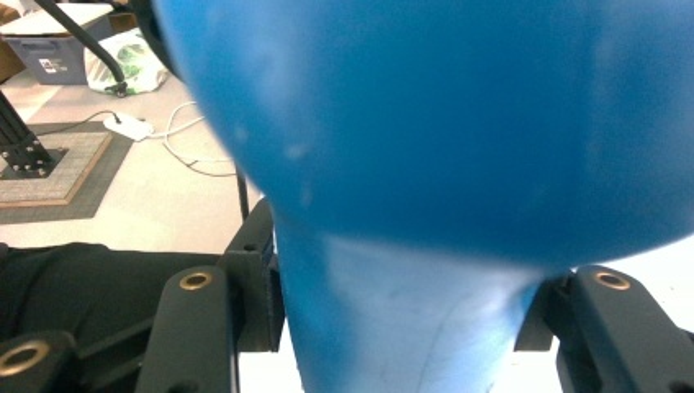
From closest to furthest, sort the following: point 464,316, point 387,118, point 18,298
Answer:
1. point 387,118
2. point 464,316
3. point 18,298

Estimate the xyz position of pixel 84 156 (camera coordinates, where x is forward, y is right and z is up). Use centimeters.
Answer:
(148.6, -110.4, 16.7)

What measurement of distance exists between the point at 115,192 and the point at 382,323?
156.1cm

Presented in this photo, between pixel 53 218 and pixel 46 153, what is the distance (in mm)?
346

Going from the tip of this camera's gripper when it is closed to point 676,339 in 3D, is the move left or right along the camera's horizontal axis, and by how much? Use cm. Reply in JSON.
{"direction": "right", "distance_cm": 4.2}

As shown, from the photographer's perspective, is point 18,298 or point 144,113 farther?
point 144,113

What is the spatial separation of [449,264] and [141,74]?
7.286ft

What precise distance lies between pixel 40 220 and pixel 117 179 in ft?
0.917

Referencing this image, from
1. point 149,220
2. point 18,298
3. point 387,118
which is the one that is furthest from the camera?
point 149,220

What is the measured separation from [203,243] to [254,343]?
1.158m

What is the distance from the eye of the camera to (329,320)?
0.221ft

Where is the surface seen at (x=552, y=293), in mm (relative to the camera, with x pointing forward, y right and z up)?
(74, 43, -20)

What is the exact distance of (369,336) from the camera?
0.066m

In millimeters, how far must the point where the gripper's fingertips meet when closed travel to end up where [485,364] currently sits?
52

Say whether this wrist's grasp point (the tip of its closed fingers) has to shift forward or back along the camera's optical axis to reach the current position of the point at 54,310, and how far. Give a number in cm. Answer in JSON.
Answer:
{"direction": "forward", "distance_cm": 17.1}

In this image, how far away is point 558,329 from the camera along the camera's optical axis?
0.072 metres

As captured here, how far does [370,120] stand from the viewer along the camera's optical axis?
0.136 feet

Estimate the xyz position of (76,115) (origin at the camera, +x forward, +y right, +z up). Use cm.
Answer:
(174.7, -133.9, 39.9)

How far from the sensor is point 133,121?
164.7 cm

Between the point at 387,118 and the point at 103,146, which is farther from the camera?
the point at 103,146

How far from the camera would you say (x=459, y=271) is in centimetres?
5.4

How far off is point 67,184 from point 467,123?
170.7cm

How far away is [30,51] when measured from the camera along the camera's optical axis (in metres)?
1.760

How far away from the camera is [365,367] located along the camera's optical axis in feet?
0.238

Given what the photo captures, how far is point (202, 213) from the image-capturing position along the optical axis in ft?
4.059

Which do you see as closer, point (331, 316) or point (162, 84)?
point (331, 316)

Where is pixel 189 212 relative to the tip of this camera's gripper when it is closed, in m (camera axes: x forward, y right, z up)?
(1.137, -0.563, -0.050)
